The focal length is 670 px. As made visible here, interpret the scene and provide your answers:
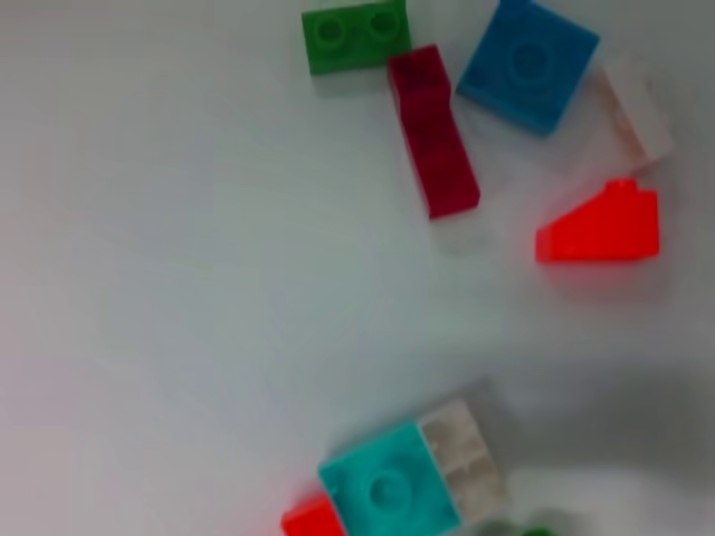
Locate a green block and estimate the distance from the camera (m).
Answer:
[355, 37], 0.206 m

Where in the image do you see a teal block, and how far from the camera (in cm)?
(390, 491), 19.6 cm

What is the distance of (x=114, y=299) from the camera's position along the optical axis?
0.21 metres

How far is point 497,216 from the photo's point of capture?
0.696ft

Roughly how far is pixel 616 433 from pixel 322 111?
0.443 ft

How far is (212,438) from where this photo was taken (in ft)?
0.67

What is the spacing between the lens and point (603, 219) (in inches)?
7.94

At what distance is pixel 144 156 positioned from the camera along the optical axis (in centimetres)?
21.0

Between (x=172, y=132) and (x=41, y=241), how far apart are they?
51 millimetres

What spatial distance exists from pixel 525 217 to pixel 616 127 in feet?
0.12

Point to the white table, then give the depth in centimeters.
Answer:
[169,280], 20.7 centimeters

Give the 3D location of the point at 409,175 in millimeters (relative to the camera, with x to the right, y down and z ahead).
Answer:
(14, -30, 212)

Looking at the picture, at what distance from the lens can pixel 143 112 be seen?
0.21 metres

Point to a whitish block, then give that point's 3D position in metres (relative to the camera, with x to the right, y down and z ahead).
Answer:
(637, 112), at (0.081, -0.048, 0.204)

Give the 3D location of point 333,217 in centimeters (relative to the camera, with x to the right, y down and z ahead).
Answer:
(-1.0, -1.7, 21.0)

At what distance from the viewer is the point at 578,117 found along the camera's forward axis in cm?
21.4

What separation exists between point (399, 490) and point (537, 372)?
0.06 metres

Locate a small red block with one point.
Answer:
[314, 519]

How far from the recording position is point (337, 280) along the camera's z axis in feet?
0.69

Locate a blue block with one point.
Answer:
[527,66]
